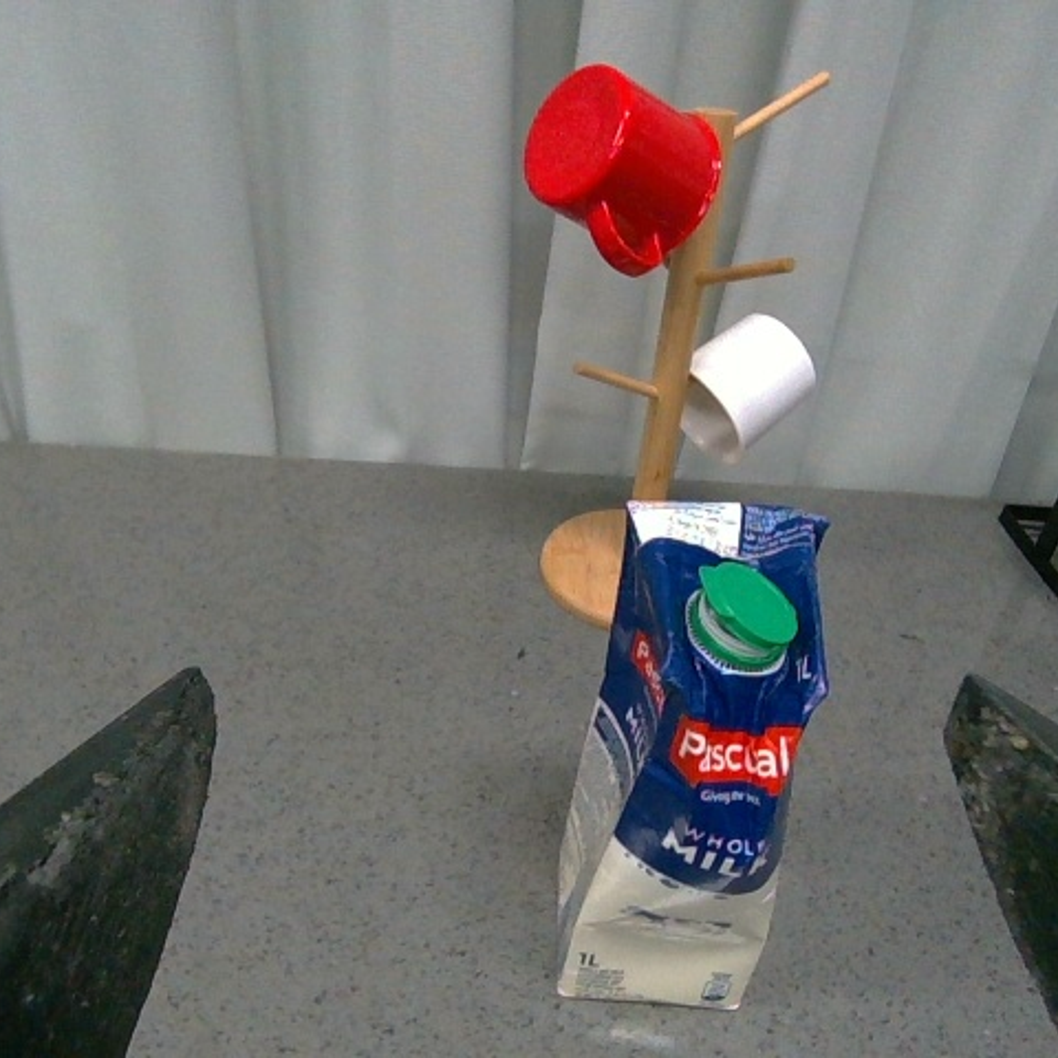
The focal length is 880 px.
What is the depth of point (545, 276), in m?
0.638
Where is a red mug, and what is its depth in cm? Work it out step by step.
Pixel: (622, 162)
Edge pixels: (549, 93), (694, 225)
Span in the image = sqrt((694 - 549)**2 + (225 - 93)**2) = 196 px
Physical span ~ 9.3 cm
Distance from the camera = focal length * physical span / span in the image = 880 * 9.3 / 196 = 41.8 cm
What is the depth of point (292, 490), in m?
0.670
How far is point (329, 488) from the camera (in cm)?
67.6
